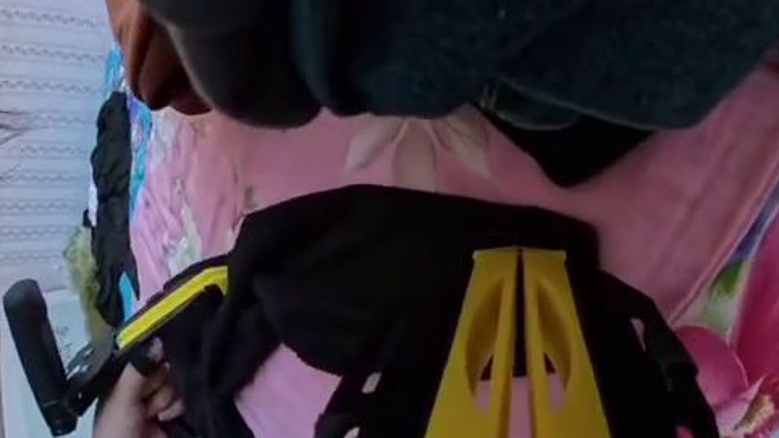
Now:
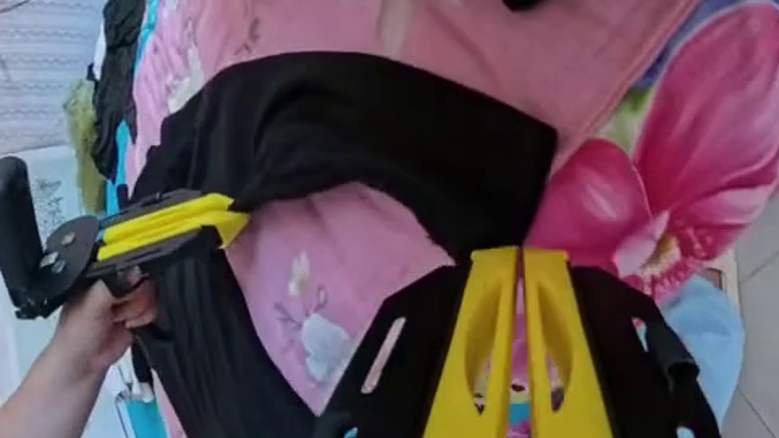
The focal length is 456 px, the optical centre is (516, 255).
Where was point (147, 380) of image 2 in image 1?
out of view
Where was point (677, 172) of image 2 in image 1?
[775, 342]
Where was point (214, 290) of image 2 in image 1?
out of view
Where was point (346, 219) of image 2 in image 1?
hidden
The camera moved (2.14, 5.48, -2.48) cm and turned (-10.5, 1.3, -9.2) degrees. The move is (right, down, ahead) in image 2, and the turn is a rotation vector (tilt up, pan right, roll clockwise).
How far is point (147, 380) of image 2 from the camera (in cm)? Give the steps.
Same point in image 1: out of view, so can't triangulate
Depth by eye ≈ 77.3 cm
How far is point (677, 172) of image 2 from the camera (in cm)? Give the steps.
Same point in image 1: (775, 342)
Lens distortion: too large to triangulate
Depth by eye ≈ 18.3 cm
